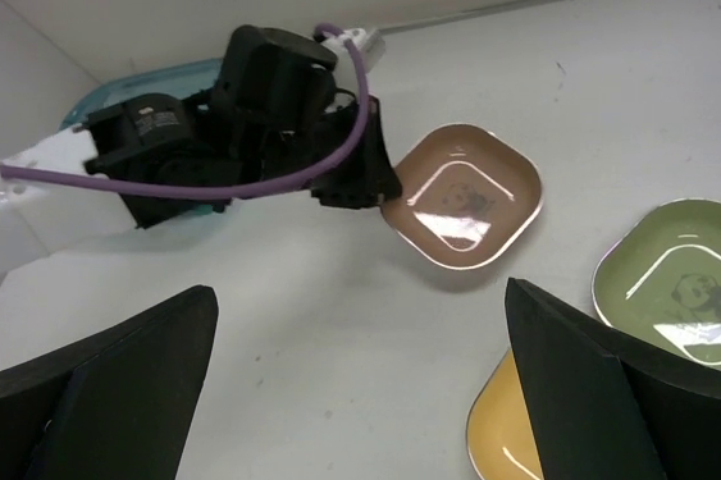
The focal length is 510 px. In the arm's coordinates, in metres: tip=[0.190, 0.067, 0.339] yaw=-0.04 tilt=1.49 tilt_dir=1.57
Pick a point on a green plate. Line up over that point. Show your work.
Green plate: at (694, 289)
Where the gripper would land: (523, 469)
Offset right in the picture ≈ 0.158 m
Offset up in the picture ≈ 0.124 m
Picture right, in the arm's axes = (cos(yaw), sin(yaw)) = (cos(-0.04), sin(-0.04)) = (0.999, -0.040)
Picture up, in the arm's axes = (-sin(yaw), cos(yaw)) = (0.040, 0.999)
Move = offset right * picture right + offset up * picture up = 0.158 * (0.999, -0.040) + 0.124 * (0.040, 0.999) = (0.163, 0.118) m
Target = tip + move = (0.190, 0.067) + (0.163, 0.118) = (0.353, 0.185) m
Distance to move = sqrt(0.163^2 + 0.118^2) = 0.201 m
Lined up before moving (within 0.02 m)? 0.201 >= 0.02, so no
